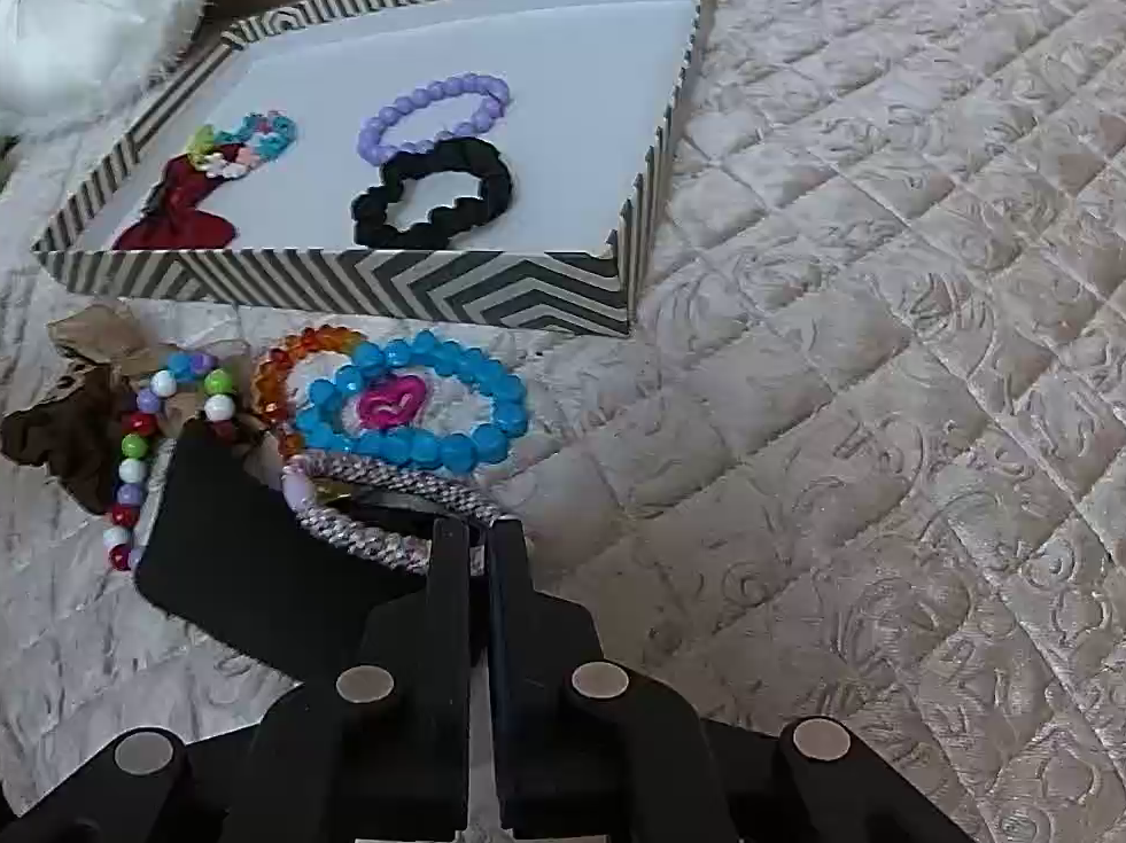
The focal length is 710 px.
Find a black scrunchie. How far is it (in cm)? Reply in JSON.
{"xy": [467, 156], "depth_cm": 27.8}
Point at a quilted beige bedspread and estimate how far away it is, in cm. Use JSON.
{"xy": [971, 440], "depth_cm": 14.8}
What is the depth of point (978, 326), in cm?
16.6
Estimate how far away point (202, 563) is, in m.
0.177
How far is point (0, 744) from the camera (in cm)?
20.1
